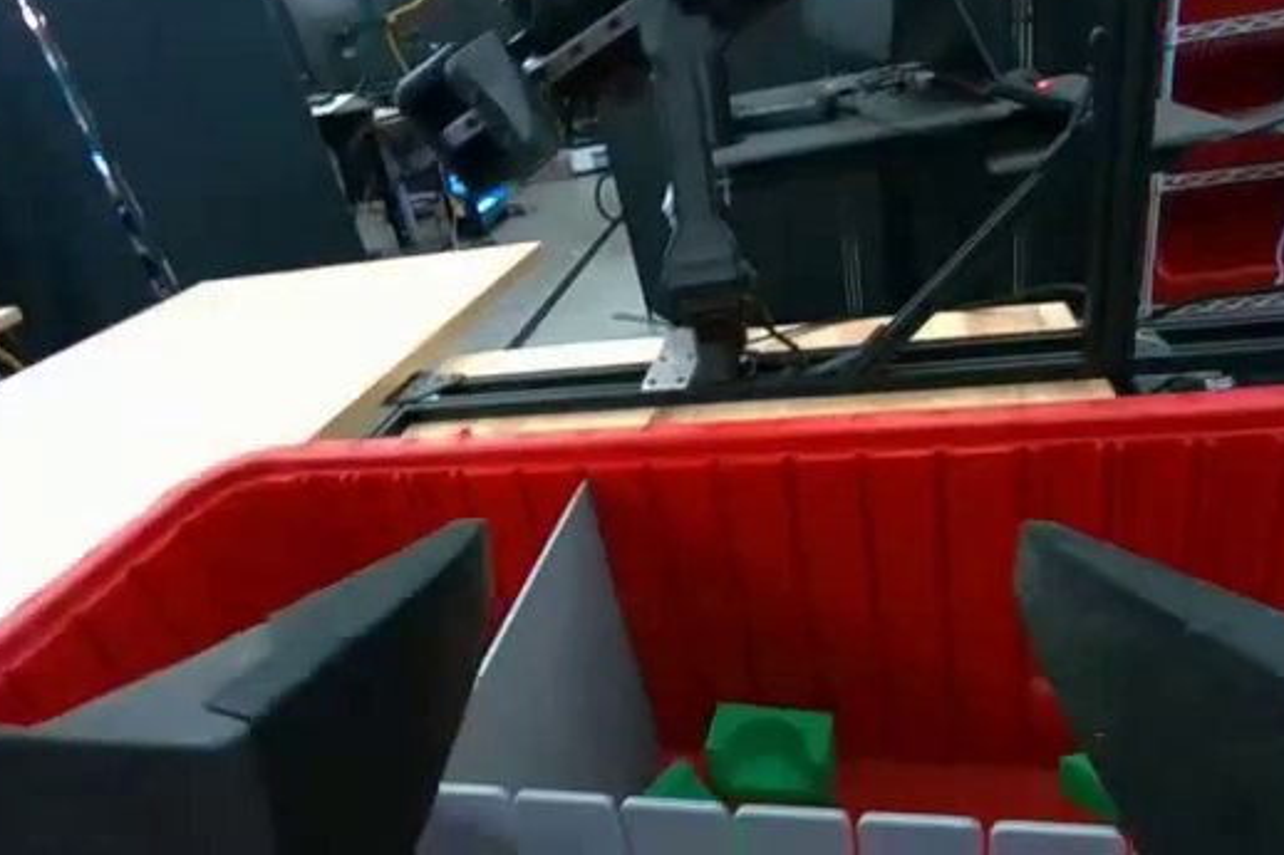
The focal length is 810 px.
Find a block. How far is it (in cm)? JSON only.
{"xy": [767, 744], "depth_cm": 40.6}
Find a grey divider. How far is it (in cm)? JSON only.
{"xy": [558, 727], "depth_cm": 32.8}
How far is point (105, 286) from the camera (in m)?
3.159
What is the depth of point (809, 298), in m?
2.586
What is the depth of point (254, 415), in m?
0.899
